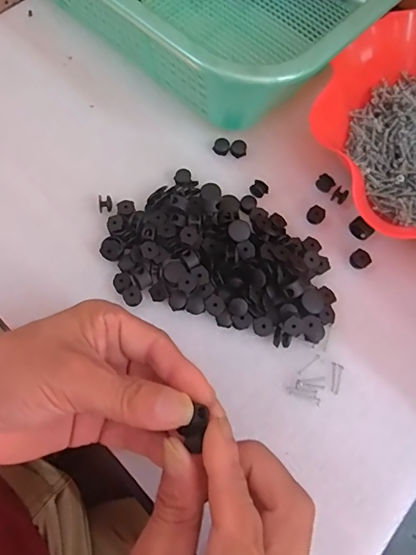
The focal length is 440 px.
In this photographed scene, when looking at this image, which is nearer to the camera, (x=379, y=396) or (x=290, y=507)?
(x=290, y=507)

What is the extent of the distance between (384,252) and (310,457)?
155mm

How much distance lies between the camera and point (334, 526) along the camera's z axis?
29.3 centimetres

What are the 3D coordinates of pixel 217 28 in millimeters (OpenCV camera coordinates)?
(9, -250, 413)

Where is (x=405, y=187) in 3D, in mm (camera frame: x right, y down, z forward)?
(151, -71, 344)

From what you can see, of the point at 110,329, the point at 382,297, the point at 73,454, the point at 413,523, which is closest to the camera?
the point at 110,329

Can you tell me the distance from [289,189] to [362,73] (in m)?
0.127

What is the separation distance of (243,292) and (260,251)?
3.2 cm

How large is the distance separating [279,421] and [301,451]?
2.0cm

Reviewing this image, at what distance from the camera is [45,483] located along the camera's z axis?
40.8 cm

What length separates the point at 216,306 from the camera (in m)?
0.317

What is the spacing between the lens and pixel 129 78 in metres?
0.376

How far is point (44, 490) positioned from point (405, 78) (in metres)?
0.475

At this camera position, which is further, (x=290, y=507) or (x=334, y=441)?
(x=334, y=441)

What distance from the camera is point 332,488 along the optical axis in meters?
0.297

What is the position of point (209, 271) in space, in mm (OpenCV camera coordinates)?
(1, -6, 324)

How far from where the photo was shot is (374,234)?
351 millimetres

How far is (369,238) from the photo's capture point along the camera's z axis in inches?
13.82

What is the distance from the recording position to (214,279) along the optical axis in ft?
1.059

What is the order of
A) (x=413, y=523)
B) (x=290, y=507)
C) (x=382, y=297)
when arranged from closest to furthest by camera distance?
1. (x=290, y=507)
2. (x=413, y=523)
3. (x=382, y=297)

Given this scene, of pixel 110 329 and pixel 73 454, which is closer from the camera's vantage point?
pixel 110 329

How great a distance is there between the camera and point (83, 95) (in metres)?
0.378

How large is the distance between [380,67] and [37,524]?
18.91 inches
